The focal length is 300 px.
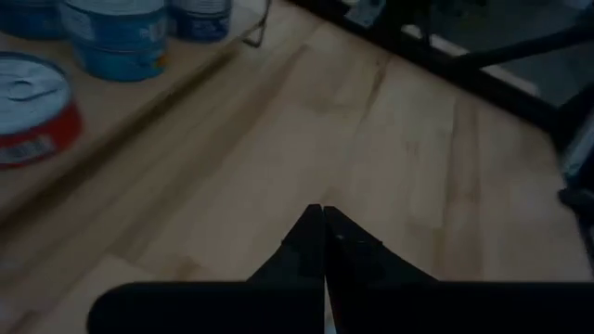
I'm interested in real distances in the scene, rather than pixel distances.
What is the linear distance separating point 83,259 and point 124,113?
0.12 metres

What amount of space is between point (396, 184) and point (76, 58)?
0.35 m

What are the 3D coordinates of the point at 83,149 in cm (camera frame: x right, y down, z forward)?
(-16.6, -1.5, 22.9)

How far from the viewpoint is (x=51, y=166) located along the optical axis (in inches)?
8.39

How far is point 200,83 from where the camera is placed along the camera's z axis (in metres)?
0.37

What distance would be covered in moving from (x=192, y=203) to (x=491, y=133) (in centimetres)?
48.4

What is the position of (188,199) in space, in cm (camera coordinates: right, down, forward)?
(-10.0, 2.7, 27.2)

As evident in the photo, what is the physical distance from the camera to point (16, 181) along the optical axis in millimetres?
199

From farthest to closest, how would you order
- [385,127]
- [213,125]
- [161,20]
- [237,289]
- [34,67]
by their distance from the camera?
[385,127] > [213,125] > [161,20] > [34,67] > [237,289]

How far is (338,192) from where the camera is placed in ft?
1.07

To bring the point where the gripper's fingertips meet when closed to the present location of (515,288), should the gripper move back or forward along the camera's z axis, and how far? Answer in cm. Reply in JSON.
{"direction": "back", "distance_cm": 7.3}

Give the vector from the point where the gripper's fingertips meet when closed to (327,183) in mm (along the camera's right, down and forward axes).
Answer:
(20, -4, 221)

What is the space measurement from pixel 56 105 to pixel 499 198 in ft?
1.59

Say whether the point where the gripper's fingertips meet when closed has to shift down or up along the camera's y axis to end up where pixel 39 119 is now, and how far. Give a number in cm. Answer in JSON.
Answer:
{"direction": "up", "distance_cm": 5.3}

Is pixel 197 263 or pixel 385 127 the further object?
pixel 385 127

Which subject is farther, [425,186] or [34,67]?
[425,186]

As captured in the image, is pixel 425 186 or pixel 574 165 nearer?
pixel 425 186

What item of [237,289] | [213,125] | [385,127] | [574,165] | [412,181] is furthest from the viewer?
[574,165]

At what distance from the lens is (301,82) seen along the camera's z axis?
0.43 m

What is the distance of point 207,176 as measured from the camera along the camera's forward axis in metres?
0.29

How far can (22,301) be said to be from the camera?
19.5 centimetres

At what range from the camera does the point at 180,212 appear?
0.26 metres

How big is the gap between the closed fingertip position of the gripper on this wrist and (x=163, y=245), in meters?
0.18

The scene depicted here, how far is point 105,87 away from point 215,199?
5.49 inches

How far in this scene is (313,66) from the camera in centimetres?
46.4

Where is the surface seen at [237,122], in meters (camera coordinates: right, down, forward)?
(-0.072, -0.054, 0.348)

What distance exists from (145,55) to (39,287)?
0.652 feet
